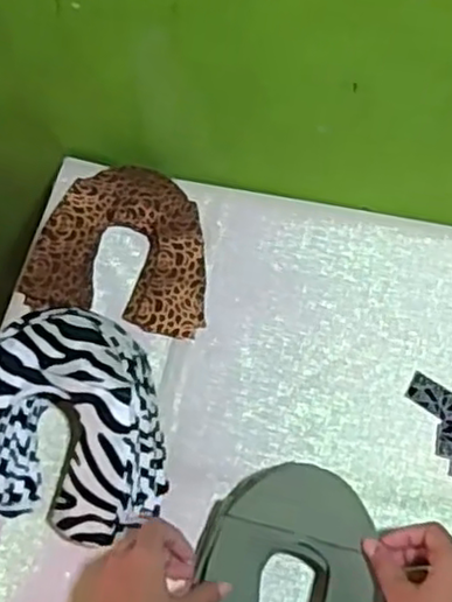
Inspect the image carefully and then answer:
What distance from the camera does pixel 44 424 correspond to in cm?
65.9

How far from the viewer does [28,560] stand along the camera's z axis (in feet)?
2.040

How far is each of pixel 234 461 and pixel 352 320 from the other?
169 millimetres

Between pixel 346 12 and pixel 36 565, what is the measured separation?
0.483 m

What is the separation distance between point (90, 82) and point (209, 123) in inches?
4.40

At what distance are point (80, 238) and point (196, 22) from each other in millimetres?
229

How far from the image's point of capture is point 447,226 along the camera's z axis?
2.430 ft

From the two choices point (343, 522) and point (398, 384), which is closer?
point (343, 522)

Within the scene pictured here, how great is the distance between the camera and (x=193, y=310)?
71.2cm

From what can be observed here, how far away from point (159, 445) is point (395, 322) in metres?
0.241

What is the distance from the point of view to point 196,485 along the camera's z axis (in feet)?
2.140

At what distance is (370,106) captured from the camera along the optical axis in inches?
24.51

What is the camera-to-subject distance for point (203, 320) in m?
0.712

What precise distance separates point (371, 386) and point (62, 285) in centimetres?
29.0

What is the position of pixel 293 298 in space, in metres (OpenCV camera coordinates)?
(0.063, -0.003, 0.724)

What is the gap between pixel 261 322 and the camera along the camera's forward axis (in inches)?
28.09

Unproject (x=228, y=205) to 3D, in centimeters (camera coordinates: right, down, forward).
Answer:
(0.2, -9.5, 76.3)

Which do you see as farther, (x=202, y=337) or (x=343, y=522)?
(x=202, y=337)

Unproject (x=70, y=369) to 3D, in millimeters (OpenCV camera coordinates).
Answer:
(-123, 54, 618)

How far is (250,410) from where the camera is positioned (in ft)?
2.232
